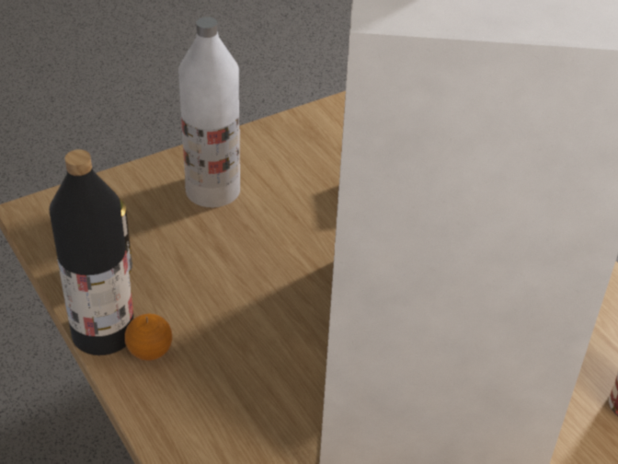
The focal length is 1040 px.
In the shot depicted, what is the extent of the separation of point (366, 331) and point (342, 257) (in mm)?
111

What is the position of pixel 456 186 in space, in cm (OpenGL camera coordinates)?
(13.6, 4.2, -96.1)

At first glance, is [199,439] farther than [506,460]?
Yes

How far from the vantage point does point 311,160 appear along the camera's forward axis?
175.7 centimetres

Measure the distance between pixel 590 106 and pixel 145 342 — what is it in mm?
720

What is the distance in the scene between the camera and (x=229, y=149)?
1597 mm

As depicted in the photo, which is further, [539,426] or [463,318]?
[539,426]

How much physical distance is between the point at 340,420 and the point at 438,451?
127mm

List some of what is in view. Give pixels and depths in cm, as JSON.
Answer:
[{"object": "bottle", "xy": [91, 258], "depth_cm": 130.4}]

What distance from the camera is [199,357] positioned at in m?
1.432

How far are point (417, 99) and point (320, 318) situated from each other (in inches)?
25.40

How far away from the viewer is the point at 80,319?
1385 mm

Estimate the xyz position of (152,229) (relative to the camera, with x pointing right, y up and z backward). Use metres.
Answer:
(-0.243, 0.004, -1.618)

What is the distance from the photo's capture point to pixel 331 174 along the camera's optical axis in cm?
173.2

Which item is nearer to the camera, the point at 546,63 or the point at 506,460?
the point at 546,63

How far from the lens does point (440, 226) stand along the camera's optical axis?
0.995 m

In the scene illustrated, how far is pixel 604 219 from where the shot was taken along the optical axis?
3.201ft

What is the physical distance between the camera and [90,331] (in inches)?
54.95
